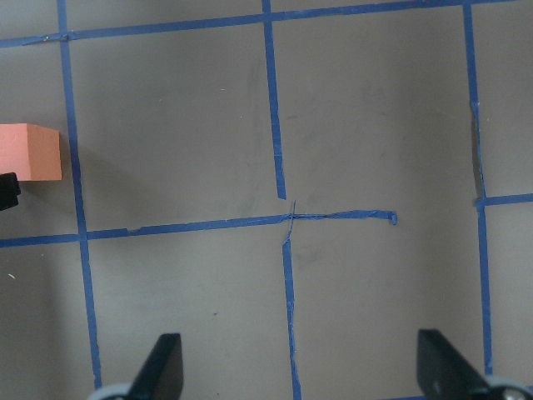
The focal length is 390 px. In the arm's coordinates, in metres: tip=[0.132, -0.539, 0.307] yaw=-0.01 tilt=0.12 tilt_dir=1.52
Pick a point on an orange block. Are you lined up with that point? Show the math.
Orange block: pixel (28, 146)
Going straight down, the gripper lands at: (279, 253)
Error right in the image ~ -0.259 m
Error up in the image ~ 0.124 m
Image right, in the arm's axes = (cos(yaw), sin(yaw)) = (cos(-0.01), sin(-0.01)) = (1.000, -0.010)
Image up, in the arm's axes = (-sin(yaw), cos(yaw)) = (0.010, 1.000)
Move = error right * image right + error up * image up = -0.259 * (1.000, -0.010) + 0.124 * (0.010, 1.000) = (-0.258, 0.127) m
Target = tip + move = (0.132, -0.539) + (-0.258, 0.127) = (-0.126, -0.412) m
Length of the move = sqrt((-0.258)**2 + 0.127**2) = 0.288 m
Lined up (within 0.02 m)? 0.288 >= 0.02, so no
